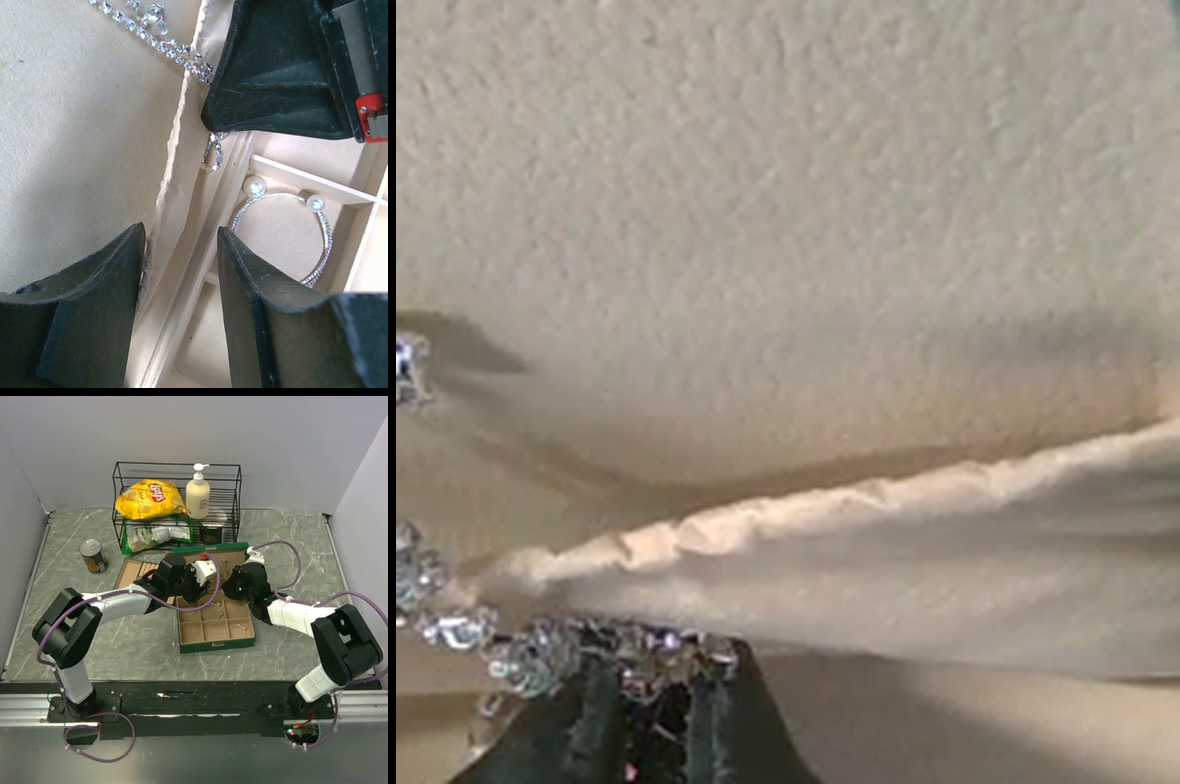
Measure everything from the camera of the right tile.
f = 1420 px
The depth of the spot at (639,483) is 12.7 cm.
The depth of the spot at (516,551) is 13.0 cm.
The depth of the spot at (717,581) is 12.4 cm.
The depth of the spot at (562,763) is 10.3 cm.
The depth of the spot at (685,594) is 12.6 cm.
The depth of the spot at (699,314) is 10.2 cm.
